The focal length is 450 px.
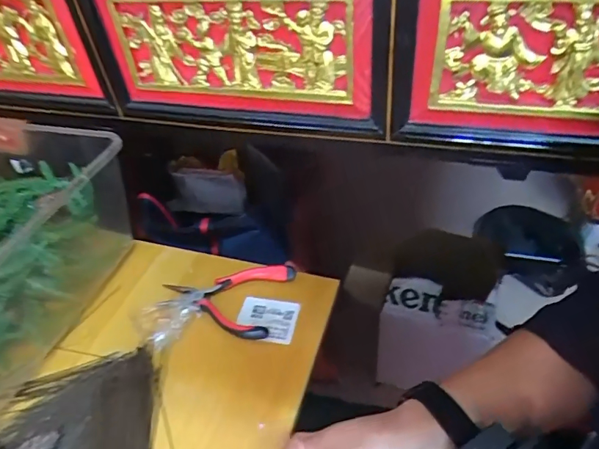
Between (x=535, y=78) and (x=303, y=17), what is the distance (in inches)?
7.29

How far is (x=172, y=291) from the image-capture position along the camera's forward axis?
0.477 m

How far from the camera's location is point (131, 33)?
40.6cm

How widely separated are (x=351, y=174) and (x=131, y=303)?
506 millimetres

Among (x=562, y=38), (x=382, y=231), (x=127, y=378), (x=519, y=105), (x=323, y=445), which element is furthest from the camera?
(x=382, y=231)

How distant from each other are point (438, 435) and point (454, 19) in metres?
0.285

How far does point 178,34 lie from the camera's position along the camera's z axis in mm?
397

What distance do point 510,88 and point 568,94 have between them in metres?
0.041

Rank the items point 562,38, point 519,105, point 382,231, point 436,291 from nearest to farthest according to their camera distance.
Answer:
1. point 562,38
2. point 519,105
3. point 436,291
4. point 382,231

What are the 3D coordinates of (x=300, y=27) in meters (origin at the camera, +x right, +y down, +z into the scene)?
(0.001, -0.160, 0.361)

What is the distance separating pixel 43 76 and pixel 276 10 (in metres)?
0.281

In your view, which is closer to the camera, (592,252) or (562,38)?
(562,38)

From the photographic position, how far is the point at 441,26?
12.79 inches

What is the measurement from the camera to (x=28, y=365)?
16.64 inches

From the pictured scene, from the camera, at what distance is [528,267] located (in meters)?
1.096

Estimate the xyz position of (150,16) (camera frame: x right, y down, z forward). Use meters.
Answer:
(-0.130, -0.182, 0.389)

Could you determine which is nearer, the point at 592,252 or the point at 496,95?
the point at 496,95

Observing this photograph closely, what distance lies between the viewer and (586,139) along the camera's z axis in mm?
362

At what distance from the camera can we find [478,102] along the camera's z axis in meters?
0.360

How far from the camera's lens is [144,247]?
0.530 m

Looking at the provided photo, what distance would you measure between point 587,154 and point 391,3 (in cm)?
20.6

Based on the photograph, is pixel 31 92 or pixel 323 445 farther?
pixel 31 92

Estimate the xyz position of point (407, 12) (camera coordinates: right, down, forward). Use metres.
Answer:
(0.079, -0.155, 0.326)
